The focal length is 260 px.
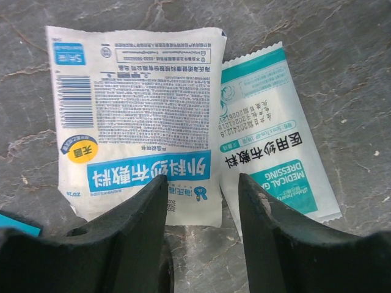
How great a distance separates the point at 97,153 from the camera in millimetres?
151

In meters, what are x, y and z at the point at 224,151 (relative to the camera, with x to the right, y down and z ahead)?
(0.017, 0.003, 0.152)

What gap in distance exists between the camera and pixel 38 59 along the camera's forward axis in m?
0.163

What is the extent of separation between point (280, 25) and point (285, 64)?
0.021m

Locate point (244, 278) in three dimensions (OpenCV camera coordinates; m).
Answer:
(0.031, 0.083, 0.163)

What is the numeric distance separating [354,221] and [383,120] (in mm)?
60

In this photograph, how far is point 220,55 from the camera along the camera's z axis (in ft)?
0.458

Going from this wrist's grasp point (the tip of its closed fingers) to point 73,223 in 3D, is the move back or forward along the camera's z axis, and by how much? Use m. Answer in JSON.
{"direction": "forward", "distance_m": 0.026}

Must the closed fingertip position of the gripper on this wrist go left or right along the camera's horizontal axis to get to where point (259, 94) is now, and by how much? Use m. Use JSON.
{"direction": "right", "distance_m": 0.032}

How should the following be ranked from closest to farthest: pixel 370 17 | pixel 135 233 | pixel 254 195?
pixel 135 233, pixel 254 195, pixel 370 17

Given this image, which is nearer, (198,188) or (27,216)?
(198,188)

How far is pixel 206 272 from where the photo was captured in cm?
16.6

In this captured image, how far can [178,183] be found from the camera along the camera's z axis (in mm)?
152

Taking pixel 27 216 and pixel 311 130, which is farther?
pixel 27 216

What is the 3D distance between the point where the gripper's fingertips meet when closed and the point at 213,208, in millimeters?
21

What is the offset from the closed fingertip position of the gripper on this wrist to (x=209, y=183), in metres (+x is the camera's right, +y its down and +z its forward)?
(0.004, 0.002, 0.003)

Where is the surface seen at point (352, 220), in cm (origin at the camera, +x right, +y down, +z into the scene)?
(9.1, 4.3, 14.9)

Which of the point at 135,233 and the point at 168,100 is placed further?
the point at 168,100

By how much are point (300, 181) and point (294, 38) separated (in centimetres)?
7.8

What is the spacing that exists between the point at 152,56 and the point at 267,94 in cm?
6.6

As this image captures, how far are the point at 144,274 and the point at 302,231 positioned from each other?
5.4 cm

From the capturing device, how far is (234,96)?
0.482ft

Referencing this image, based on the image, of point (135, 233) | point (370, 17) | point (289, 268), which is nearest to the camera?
point (289, 268)

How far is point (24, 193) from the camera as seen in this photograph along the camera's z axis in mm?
177

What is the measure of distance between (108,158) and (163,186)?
0.041 m

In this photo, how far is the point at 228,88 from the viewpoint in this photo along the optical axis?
0.147 meters

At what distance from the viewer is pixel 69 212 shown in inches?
6.85
